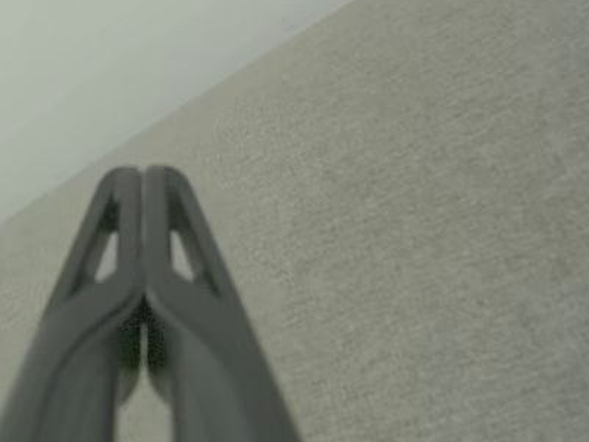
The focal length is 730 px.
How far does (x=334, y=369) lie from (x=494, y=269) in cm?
6.5

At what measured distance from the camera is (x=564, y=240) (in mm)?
256

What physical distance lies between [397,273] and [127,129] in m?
0.498

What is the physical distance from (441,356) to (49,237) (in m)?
0.336

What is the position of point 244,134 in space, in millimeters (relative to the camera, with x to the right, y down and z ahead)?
(-30, -52, 427)

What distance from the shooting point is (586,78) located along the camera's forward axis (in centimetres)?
29.7

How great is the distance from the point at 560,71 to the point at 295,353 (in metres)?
0.153

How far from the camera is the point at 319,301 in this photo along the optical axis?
29.7 cm

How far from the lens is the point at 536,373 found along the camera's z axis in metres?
0.234

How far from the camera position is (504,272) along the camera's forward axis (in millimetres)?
261

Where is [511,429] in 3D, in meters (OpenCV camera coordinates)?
(0.060, 0.059, 0.228)

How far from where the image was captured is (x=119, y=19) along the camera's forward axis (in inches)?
25.42

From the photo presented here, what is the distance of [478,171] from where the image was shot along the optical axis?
0.971ft

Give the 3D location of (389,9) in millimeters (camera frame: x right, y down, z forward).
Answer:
(55, -124, 430)

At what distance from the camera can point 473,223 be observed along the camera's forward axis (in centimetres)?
28.0

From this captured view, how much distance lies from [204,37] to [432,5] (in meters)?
0.307

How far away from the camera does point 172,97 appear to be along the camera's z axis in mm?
701
